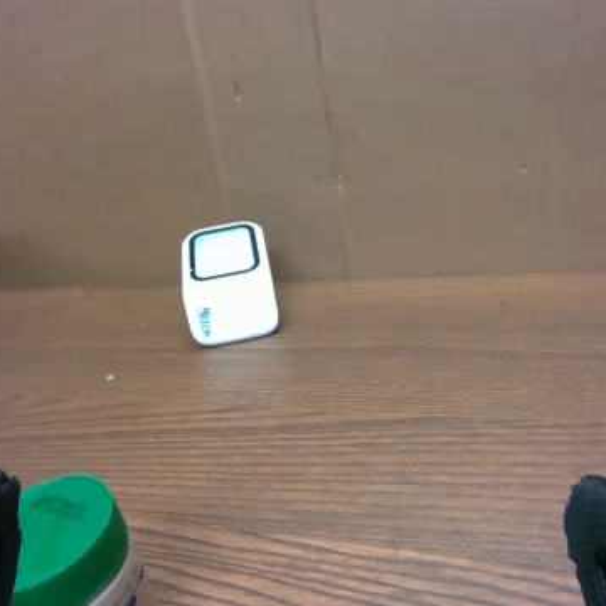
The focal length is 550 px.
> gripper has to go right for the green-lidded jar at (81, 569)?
No
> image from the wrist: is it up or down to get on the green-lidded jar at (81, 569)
Down
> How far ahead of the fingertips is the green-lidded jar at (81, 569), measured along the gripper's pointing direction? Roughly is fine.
3 inches
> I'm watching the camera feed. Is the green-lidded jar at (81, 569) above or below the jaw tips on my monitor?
Below
